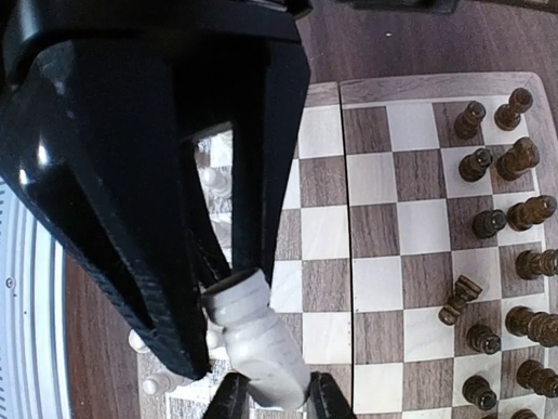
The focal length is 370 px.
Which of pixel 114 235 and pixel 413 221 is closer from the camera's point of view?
pixel 114 235

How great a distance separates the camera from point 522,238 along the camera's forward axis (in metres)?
0.183

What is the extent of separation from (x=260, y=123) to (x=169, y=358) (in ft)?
0.202

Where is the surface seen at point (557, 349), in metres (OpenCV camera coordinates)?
(0.166, 0.085, 0.165)

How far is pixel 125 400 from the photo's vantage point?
0.247 m

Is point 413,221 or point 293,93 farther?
point 413,221

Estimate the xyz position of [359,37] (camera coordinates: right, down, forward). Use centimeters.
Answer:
(6.2, -13.1, 25.6)

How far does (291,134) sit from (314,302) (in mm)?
137

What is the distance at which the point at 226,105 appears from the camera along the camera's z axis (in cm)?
8.6

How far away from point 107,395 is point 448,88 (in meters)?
0.339

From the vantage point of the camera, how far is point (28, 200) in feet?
0.249

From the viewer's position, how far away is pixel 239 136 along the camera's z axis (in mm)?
86

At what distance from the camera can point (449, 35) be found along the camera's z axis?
0.786 ft

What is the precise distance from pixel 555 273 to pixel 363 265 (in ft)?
0.343

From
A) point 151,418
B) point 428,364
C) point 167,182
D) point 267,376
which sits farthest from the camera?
point 151,418

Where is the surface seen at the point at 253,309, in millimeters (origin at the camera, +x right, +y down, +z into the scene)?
(-6, 23, 82)

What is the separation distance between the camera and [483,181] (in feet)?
0.637

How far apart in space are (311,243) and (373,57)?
0.479ft

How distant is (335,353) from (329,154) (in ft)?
0.384

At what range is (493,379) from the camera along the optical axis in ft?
0.566

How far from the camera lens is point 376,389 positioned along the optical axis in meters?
0.187

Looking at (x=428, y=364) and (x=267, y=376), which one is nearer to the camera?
(x=267, y=376)

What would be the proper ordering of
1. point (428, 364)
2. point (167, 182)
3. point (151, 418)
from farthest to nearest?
point (151, 418)
point (428, 364)
point (167, 182)
